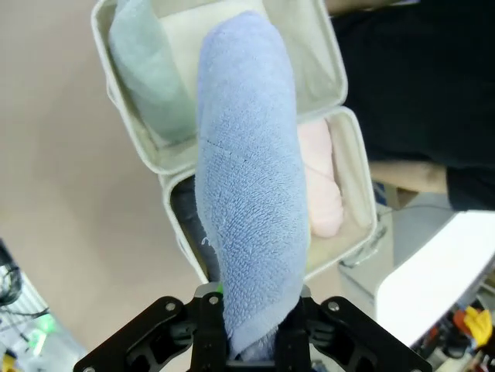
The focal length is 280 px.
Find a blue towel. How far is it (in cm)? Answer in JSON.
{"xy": [250, 172], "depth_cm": 12.0}
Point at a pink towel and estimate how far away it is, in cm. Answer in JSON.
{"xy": [326, 208], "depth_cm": 46.0}
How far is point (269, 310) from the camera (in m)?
0.092
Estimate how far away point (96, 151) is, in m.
0.386
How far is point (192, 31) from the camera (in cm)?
38.1
